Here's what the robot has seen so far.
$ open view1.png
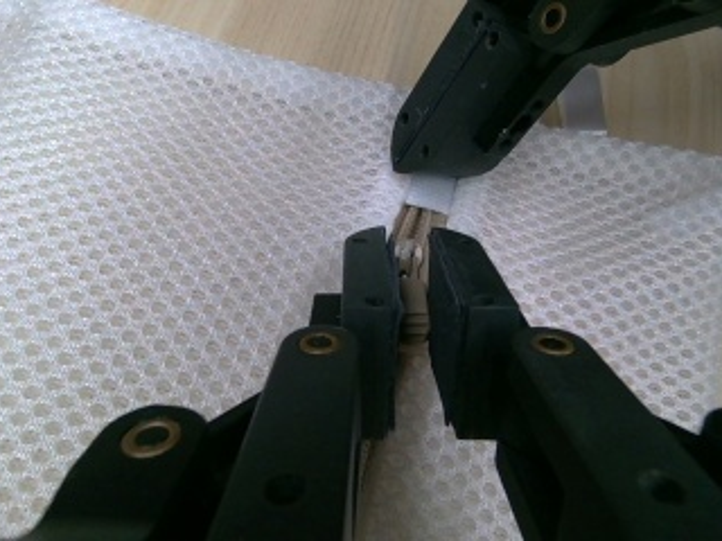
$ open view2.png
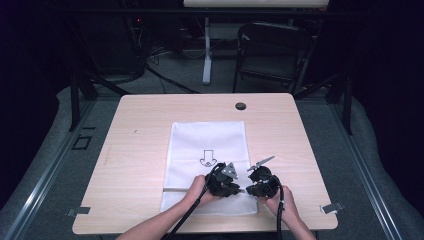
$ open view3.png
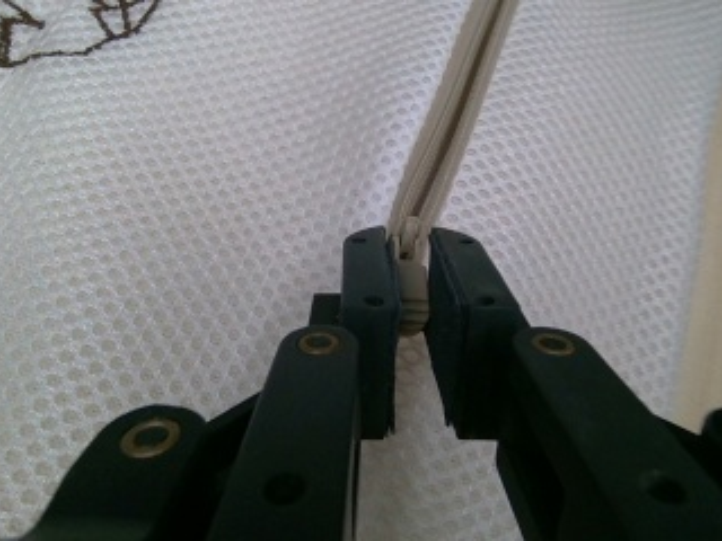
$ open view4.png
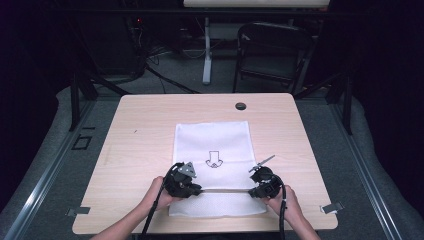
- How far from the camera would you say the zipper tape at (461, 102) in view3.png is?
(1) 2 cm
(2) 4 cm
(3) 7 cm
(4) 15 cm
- 4
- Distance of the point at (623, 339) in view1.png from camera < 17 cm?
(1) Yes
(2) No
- 1
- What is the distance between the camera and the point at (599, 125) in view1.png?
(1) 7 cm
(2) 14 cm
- 2
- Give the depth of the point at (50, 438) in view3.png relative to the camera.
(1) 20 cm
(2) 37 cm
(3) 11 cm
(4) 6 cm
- 3
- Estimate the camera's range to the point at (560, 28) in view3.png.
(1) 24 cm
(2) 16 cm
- 2
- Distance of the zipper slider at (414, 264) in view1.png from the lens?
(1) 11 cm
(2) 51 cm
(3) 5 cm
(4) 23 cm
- 1
